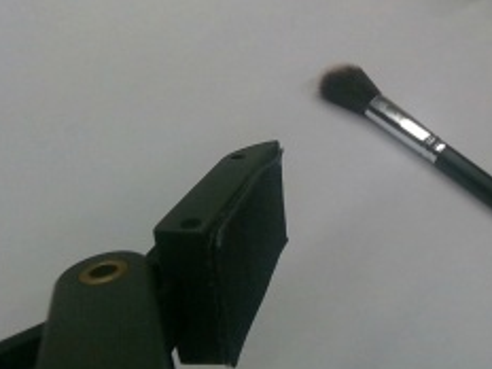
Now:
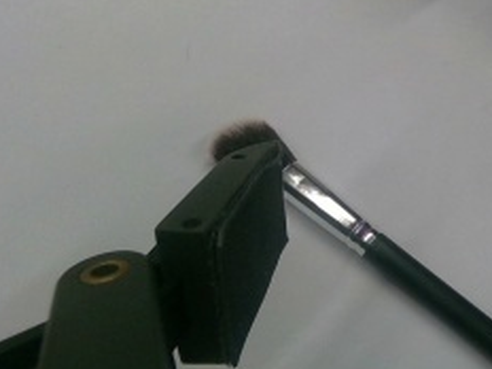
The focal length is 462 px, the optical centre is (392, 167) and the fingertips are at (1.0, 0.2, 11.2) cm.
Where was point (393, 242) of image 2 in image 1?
[458, 152]
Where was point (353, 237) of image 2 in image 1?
[428, 147]
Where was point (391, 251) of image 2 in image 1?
[457, 158]
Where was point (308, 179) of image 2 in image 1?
[392, 106]
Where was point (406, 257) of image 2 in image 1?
[468, 163]
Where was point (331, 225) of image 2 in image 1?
[410, 139]
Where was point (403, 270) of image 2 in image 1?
[467, 170]
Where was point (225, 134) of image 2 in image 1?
[331, 71]
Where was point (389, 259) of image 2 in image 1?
[455, 164]
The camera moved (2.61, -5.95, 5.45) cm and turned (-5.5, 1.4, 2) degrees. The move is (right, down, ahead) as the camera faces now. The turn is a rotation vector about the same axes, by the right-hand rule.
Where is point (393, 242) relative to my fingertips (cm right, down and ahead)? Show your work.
In image 1: (458, 152)
Lens distortion: small
With the camera's turn undone = (458, 152) rotated by (5.5, -1.4, -2) degrees = (446, 105)
Shift in y = 105 - 242 = -137 px
Pixels from centre = 105 - 167 = -62 px
Depth = (focal length * move down - pixels from centre * move ahead) / shift = (462 * (-5.95) - (-62) * 5.45) / (-137) = (-2748.9 - (-337.9)) / (-137) = -2411 / (-137) = 17.6 cm
Right of the camera = (x - centre x) * depth / focal length = (393 - 392) * 17.6 / 462 = 0.0 cm
Down from the camera = (y - centre y) * depth / focal length = (242 - 167) * 17.6 / 462 = 2.9 cm
From the fingertips = (right, down, depth) - fingertips = (0.0, 2.9, 17.6) - (1.0, 0.2, 11.2) = (-1.0, 2.7, 6.4) cm
Is that point where the fingertips would close? no
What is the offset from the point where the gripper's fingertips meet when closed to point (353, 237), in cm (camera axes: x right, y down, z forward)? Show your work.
In image 1: (428, 147)
Lens distortion: small
With the camera's turn undone = (428, 147) rotated by (5.5, -1.4, -2) degrees = (415, 101)
Shift in y = 101 - 237 = -136 px
Pixels from centre = 101 - 167 = -66 px
Depth = (focal length * move down - pixels from centre * move ahead) / shift = (462 * (-5.95) - (-66) * 5.45) / (-136) = (-2748.9 - (-359.7)) / (-136) = -2389.2 / (-136) = 17.6 cm
Right of the camera = (x - centre x) * depth / focal length = (353 - 392) * 17.6 / 462 = -1.5 cm
Down from the camera = (y - centre y) * depth / focal length = (237 - 167) * 17.6 / 462 = 2.7 cm
From the fingertips = (right, down, depth) - fingertips = (-1.5, 2.7, 17.6) - (1.0, 0.2, 11.2) = (-2.5, 2.5, 6.4) cm
Is that point where the fingertips would close? no
